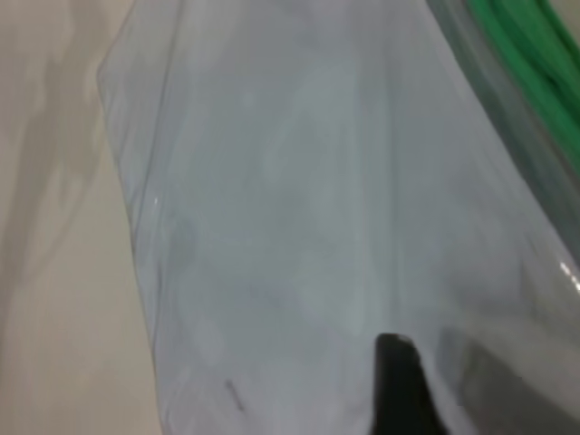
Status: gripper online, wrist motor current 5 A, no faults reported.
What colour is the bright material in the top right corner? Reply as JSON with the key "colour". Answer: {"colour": "green"}
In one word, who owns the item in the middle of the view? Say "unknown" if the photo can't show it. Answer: Unknown
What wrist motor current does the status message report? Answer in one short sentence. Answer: The wrist motor current is 5 A.
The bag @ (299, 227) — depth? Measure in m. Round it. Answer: 0.21 metres
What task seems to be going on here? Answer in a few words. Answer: Handling a plastic bag
